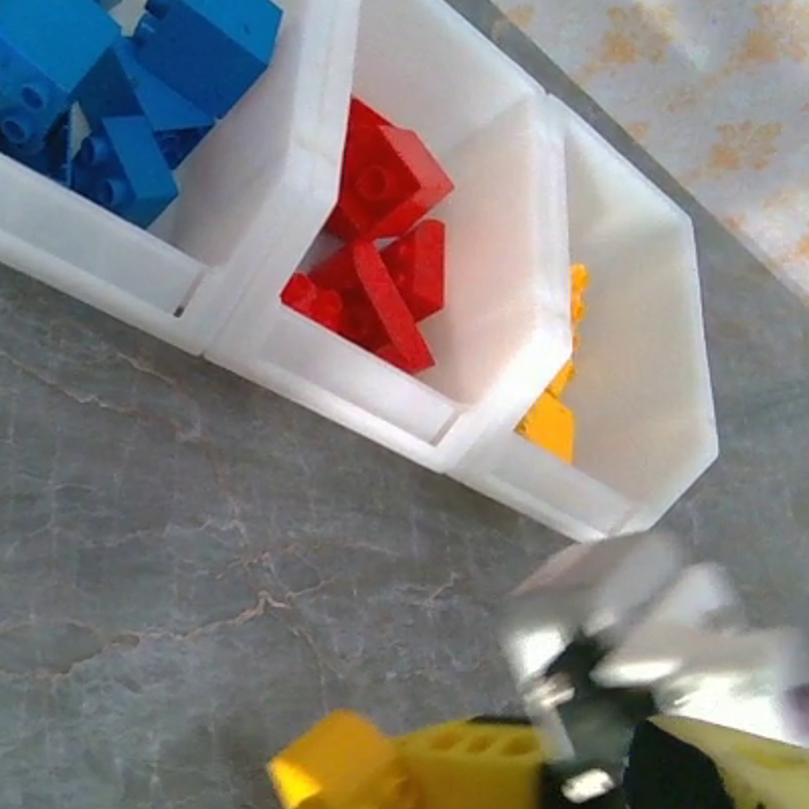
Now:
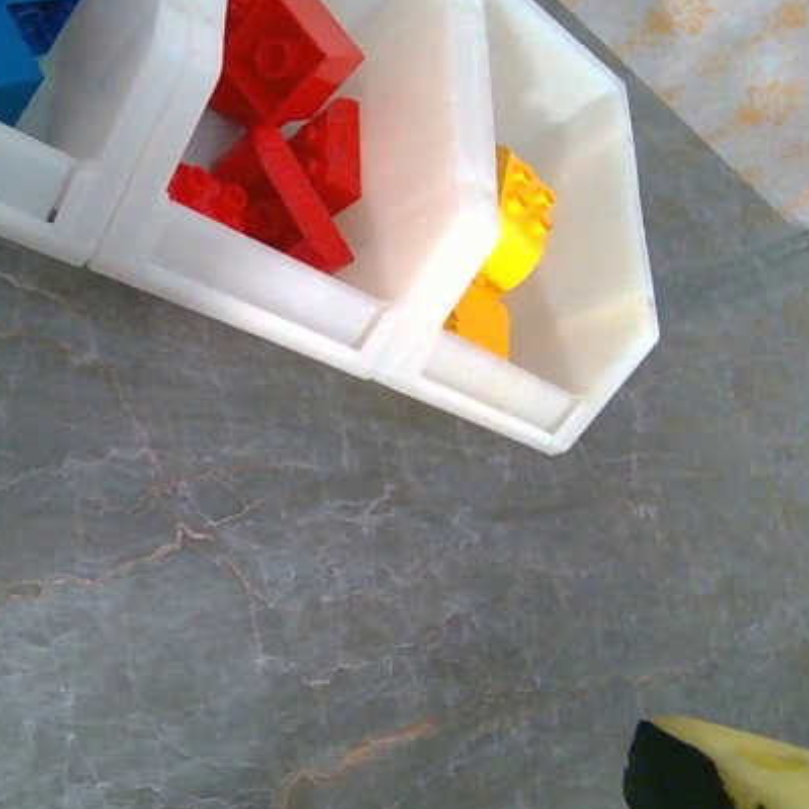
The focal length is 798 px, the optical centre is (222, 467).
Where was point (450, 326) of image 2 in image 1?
[520, 429]
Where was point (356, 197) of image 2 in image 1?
[439, 307]
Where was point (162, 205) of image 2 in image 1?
[274, 307]
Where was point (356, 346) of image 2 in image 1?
[433, 442]
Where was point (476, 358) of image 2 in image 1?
[542, 461]
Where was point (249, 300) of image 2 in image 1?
[341, 394]
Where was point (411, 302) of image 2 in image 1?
[486, 405]
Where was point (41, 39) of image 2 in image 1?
[173, 157]
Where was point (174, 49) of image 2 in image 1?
[299, 180]
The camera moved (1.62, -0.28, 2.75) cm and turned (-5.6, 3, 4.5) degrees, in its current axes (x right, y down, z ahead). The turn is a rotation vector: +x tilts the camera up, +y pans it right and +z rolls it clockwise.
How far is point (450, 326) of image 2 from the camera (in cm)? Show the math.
Same point in image 1: (520, 429)
Lens distortion: small
With the camera's turn undone = (520, 429) rotated by (5.6, -3, -4.5) degrees = (469, 330)
Disparity in x = 469 - 450 = 19 px
Pixels from centre = 469 - 222 = 247 px
Depth = (focal length * move right - pixels from centre * move ahead) / disparity = (798 * 1.62 - 247 * 2.75) / 19 = (1292.76 - 679.25) / 19 = 613.51 / 19 = 32.3 cm
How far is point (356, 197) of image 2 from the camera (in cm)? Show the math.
Same point in image 1: (439, 307)
Lens distortion: small
With the camera's turn undone = (439, 307) rotated by (5.6, -3, -4.5) degrees = (383, 211)
Disparity in x = 383 - 356 = 27 px
Pixels from centre = 383 - 222 = 161 px
Depth = (focal length * move right - pixels from centre * move ahead) / disparity = (798 * 1.62 - 161 * 2.75) / 27 = (1292.76 - 442.75) / 27 = 850.01 / 27 = 31.5 cm
